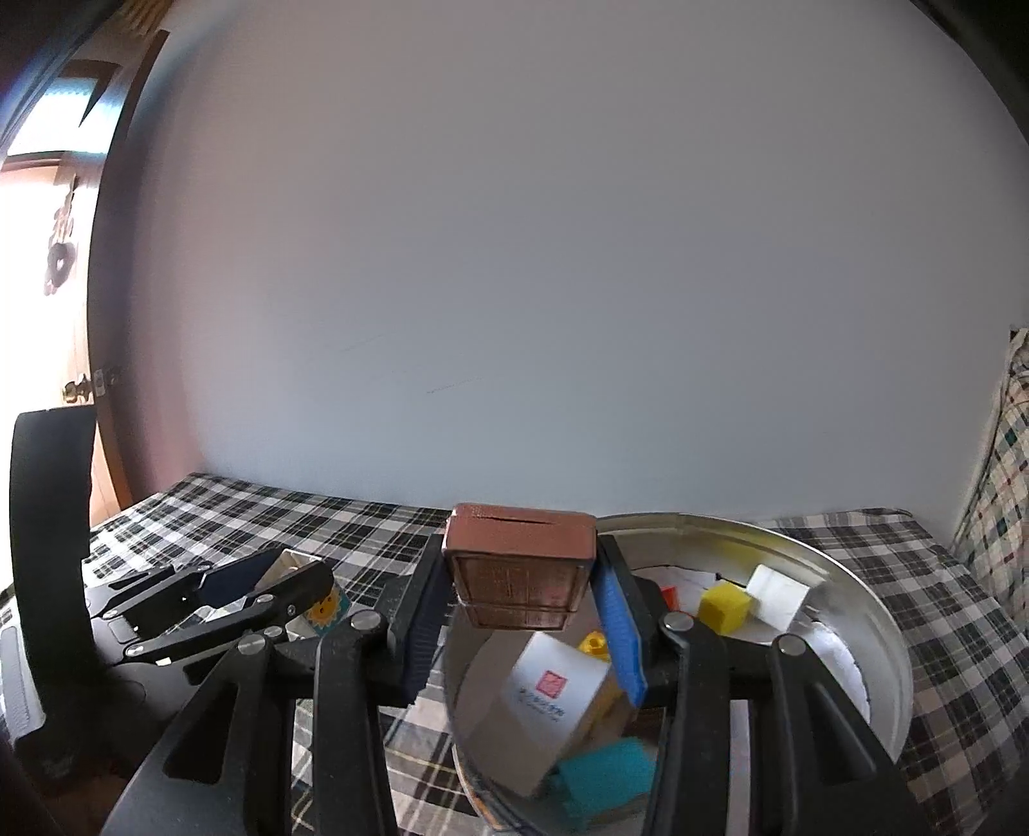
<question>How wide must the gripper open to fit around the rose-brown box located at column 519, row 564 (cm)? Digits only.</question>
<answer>3.8</answer>
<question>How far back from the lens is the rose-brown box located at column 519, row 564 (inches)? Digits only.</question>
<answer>4.0</answer>
